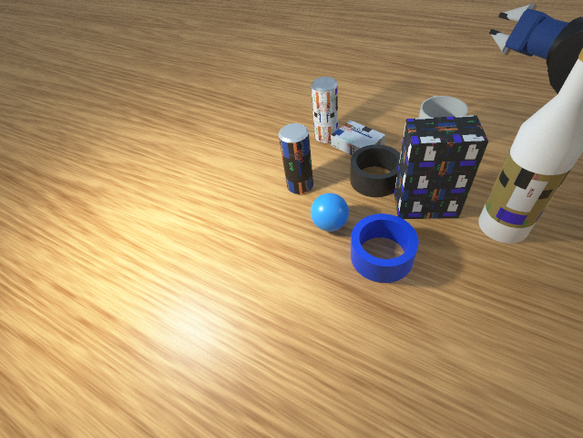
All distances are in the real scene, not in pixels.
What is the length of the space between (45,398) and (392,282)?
52.8 cm

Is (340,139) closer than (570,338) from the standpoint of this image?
No

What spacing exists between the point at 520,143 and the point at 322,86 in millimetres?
369

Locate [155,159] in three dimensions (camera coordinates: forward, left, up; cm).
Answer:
(81.8, 31.8, 13.9)

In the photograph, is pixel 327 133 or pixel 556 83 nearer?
pixel 556 83

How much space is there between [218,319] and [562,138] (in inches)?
20.42

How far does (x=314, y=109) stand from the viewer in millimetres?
728

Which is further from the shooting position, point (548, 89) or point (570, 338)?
point (548, 89)

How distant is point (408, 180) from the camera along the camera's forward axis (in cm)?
55.1

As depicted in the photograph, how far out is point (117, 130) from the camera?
0.917 meters

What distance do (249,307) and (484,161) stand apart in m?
0.535

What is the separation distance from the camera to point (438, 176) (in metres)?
0.540

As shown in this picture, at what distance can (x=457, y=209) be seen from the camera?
23.35 inches

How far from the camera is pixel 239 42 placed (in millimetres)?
1182

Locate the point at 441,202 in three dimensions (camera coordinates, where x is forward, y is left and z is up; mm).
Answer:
(583, -249, 28)

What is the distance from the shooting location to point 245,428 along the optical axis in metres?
0.440

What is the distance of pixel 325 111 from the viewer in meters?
0.717

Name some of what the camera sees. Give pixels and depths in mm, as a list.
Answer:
- box [355, 137]: 739 mm
- can [296, 158]: 616 mm
